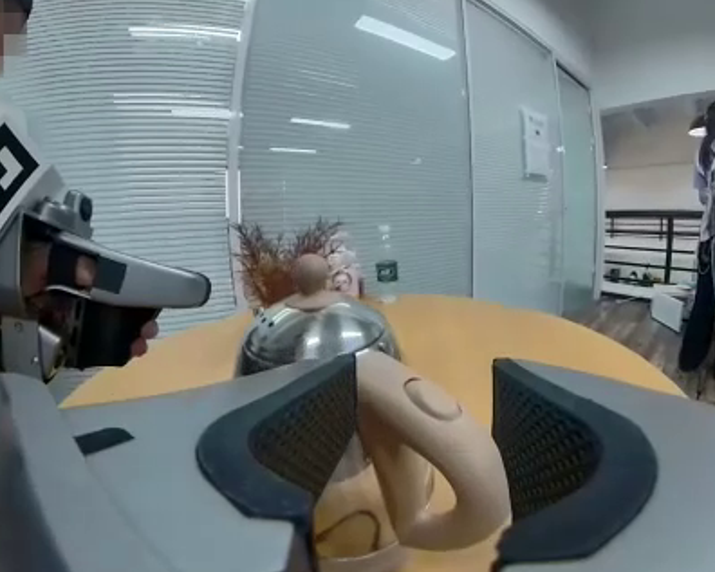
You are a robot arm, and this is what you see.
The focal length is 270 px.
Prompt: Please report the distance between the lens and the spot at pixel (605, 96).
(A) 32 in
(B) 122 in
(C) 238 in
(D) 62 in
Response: (D) 62 in

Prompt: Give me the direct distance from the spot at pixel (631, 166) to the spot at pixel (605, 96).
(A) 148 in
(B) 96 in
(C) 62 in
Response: (B) 96 in

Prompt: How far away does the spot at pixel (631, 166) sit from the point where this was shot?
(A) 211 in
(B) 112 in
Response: (B) 112 in

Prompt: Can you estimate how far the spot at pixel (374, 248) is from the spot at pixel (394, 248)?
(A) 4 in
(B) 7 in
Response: (A) 4 in

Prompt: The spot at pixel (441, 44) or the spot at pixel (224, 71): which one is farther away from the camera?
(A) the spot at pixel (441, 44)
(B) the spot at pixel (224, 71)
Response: (A) the spot at pixel (441, 44)

